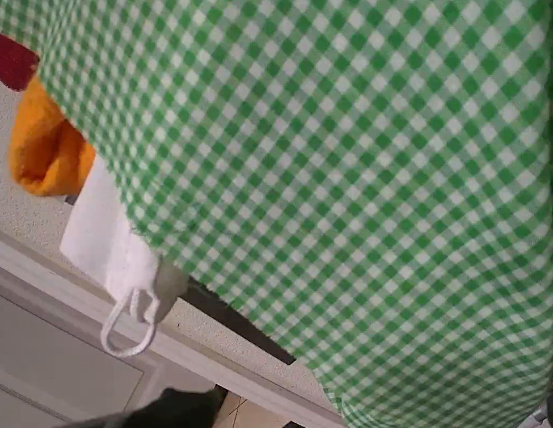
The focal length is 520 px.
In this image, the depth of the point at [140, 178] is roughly 163 millimetres.
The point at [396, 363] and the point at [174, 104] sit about 106 millimetres from each other.
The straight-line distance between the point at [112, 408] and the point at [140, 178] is 1398 millimetres.
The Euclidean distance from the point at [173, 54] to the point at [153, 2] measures 15 millimetres.
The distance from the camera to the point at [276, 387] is 800 millimetres.
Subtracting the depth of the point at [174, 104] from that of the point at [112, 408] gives 1245 millimetres.
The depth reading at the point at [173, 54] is 143 millimetres.
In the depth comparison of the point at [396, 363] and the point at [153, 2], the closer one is the point at [153, 2].
